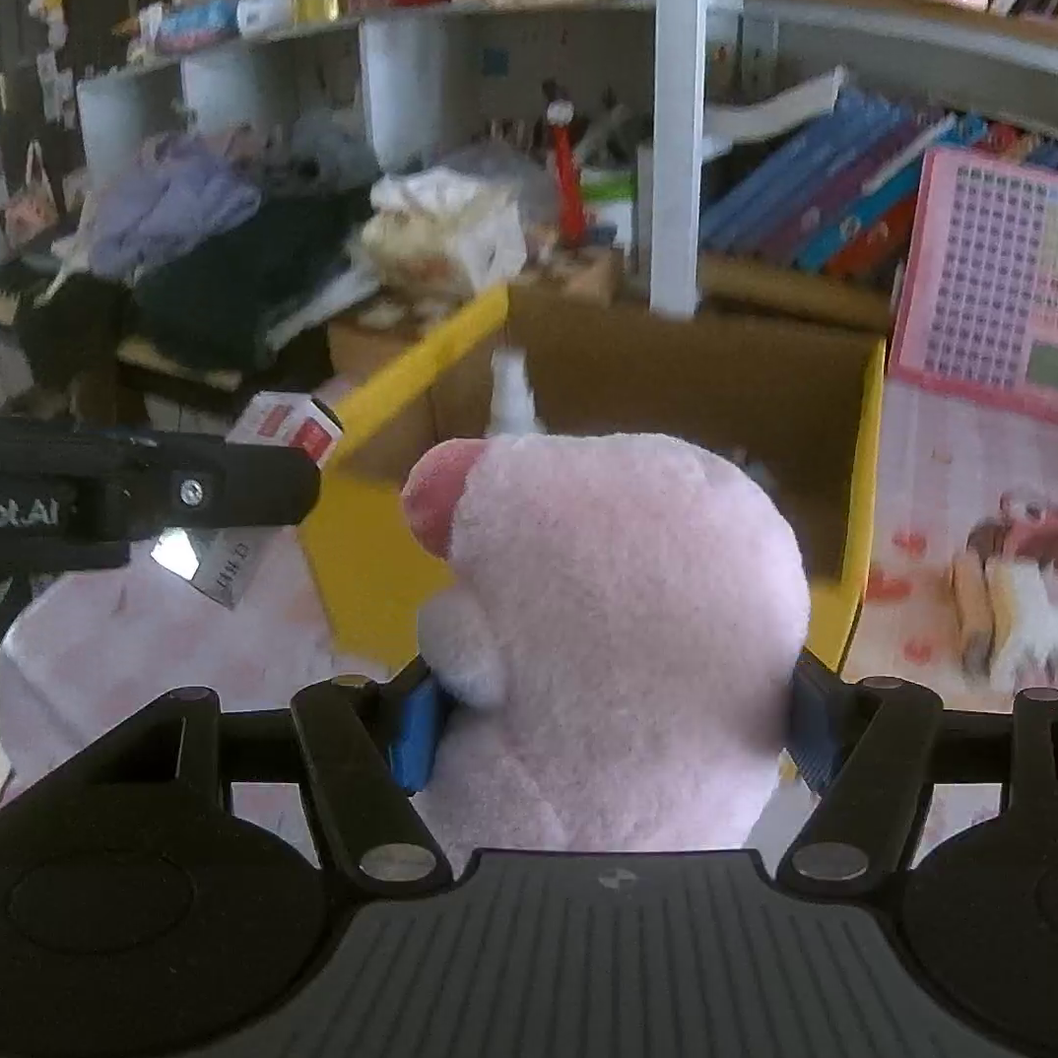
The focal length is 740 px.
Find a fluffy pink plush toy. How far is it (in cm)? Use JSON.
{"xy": [618, 633], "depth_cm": 10.6}
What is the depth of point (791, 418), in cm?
43.0
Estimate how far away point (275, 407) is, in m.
0.178
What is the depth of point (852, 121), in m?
0.611
